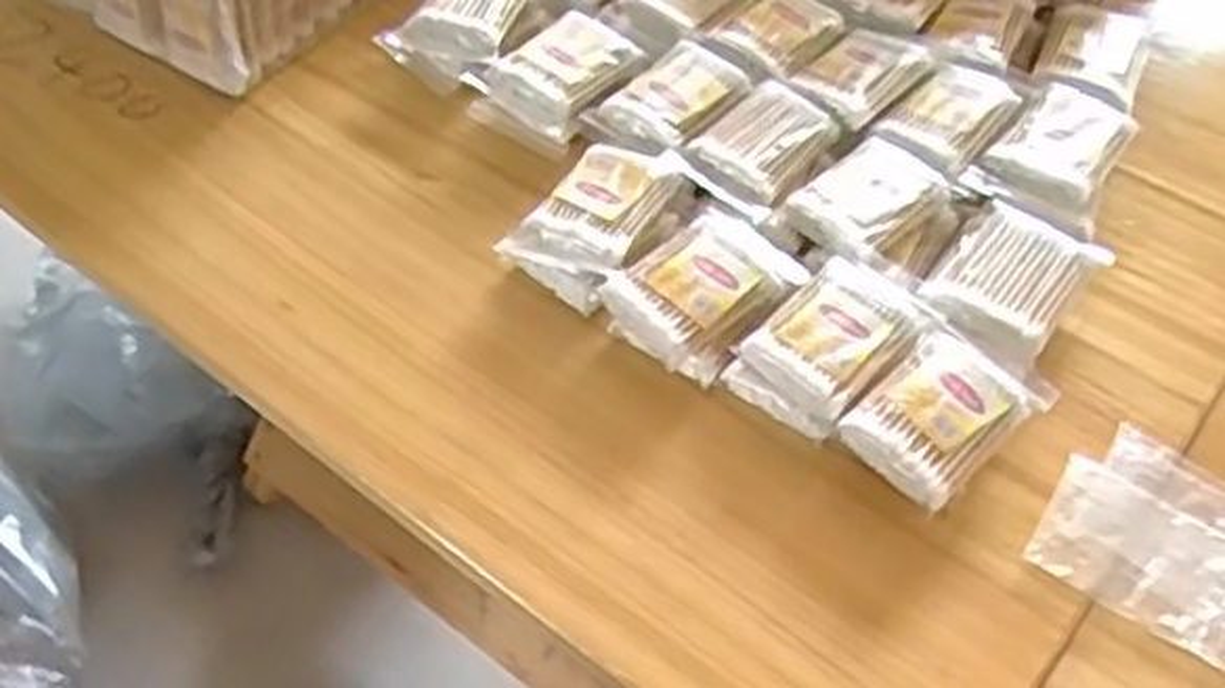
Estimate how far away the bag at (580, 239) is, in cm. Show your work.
Endpoints: (667, 157), (543, 286)
True span: about 9.3 cm
Span in pixels = sqrt((667 - 543)^2 + (286 - 157)^2) = 179 px
Focal length: about 1220 px
Distance = focal length * true span / span in pixels = 1220 * 9.3 / 179 = 63.4 cm
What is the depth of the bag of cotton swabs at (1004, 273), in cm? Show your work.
Endpoints: (1055, 227), (969, 337)
True span: about 7.0 cm
Span in pixels = sqrt((1055 - 969)^2 + (337 - 227)^2) = 140 px
Distance = focal length * true span / span in pixels = 1220 * 7.0 / 140 = 61.0 cm
